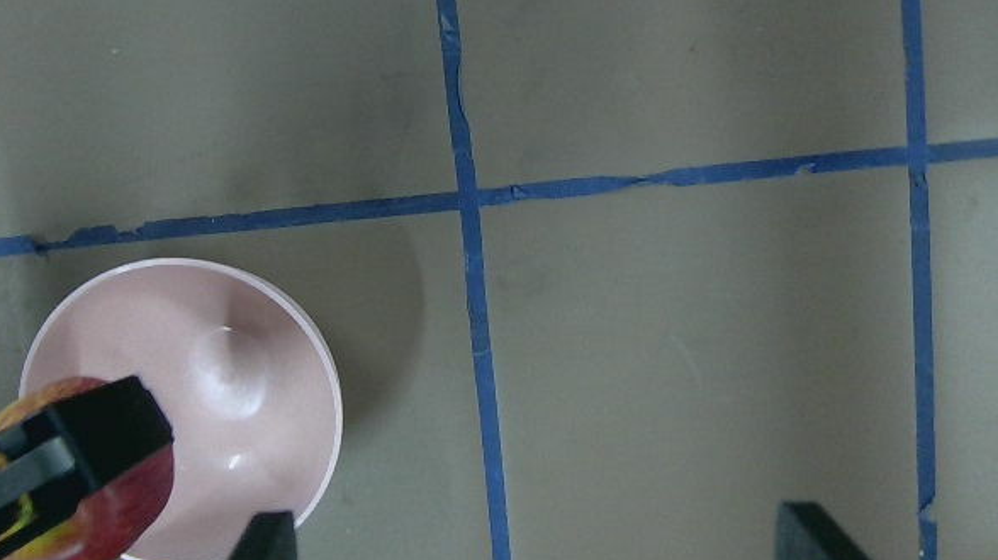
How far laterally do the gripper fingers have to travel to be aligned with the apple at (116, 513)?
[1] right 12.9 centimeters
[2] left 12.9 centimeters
[2] left 12.9 centimeters
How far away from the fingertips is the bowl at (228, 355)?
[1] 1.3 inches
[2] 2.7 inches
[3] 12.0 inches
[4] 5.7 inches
[3] 12.0 inches
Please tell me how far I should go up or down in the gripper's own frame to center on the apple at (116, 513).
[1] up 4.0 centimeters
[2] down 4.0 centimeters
[2] down 4.0 centimeters
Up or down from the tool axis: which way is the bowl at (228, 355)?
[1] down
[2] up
[1] down
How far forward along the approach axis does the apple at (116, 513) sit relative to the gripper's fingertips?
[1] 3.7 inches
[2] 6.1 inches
[1] 3.7 inches
